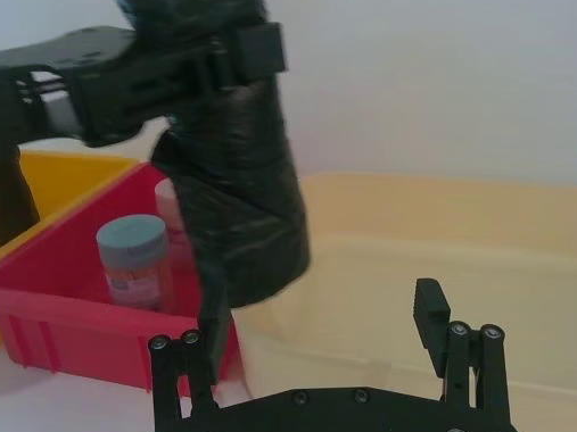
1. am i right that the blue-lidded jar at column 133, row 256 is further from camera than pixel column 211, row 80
yes
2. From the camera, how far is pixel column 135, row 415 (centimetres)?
29.8 cm, roughly.
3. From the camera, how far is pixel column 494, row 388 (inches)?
5.1 in, roughly.
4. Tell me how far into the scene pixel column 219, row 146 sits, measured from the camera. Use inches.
About 6.8 in from the camera.
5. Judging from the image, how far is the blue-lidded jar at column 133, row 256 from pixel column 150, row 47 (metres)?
0.199 m or so.
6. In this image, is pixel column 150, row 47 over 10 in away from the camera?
no
